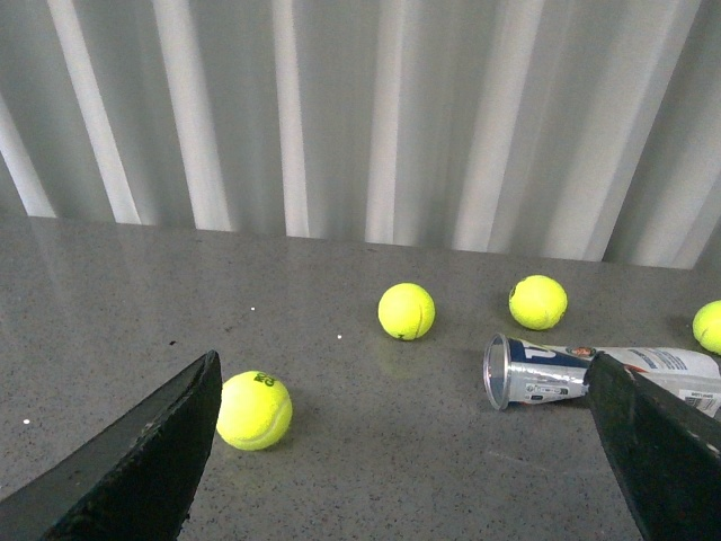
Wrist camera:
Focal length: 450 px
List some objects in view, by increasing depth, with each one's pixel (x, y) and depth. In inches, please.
1. yellow tennis ball: [256, 409]; 14.4 in
2. yellow tennis ball: [406, 310]; 20.1 in
3. yellow tennis ball: [539, 302]; 21.3 in
4. yellow tennis ball: [706, 324]; 21.4 in

